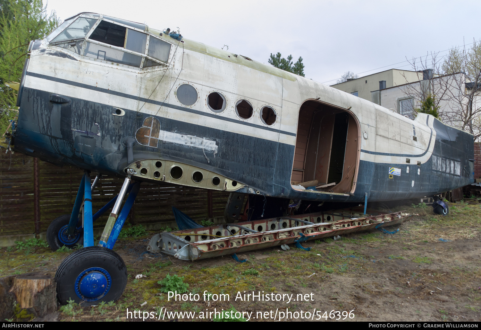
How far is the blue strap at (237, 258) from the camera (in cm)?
524.6
